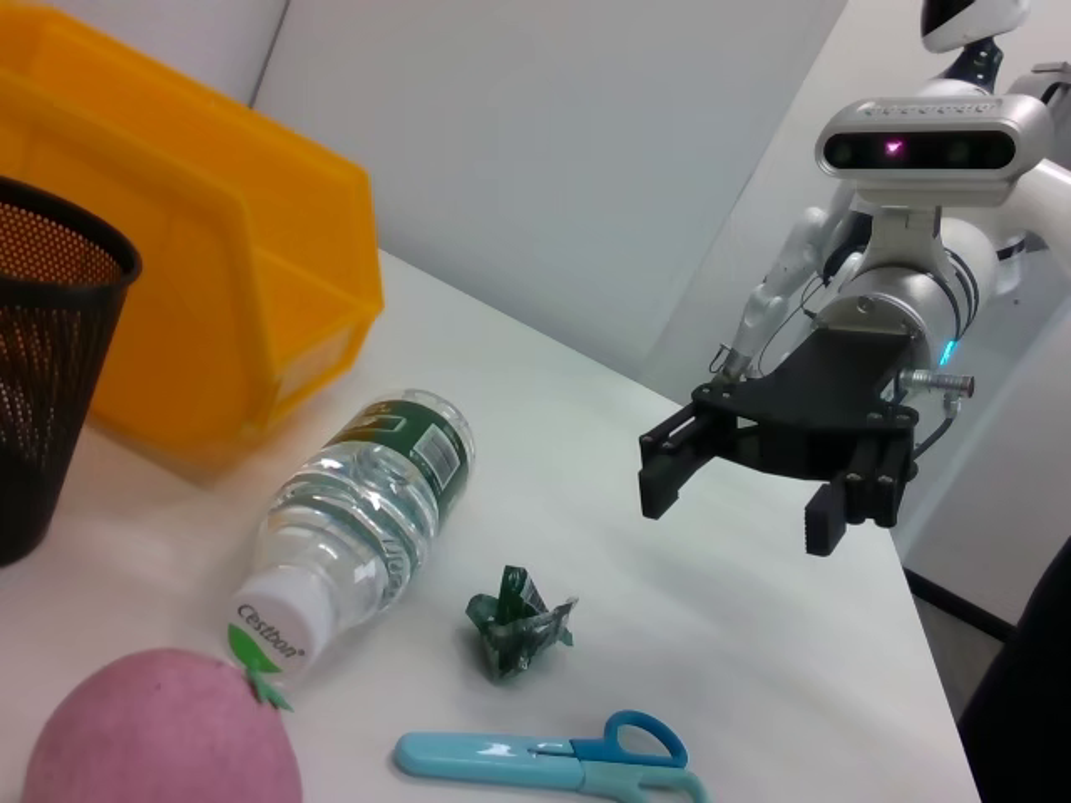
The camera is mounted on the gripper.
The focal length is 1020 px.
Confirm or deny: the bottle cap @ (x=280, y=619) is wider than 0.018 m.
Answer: Yes.
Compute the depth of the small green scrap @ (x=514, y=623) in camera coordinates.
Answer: About 0.398 m.
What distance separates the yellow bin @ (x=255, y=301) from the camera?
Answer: About 0.394 m.
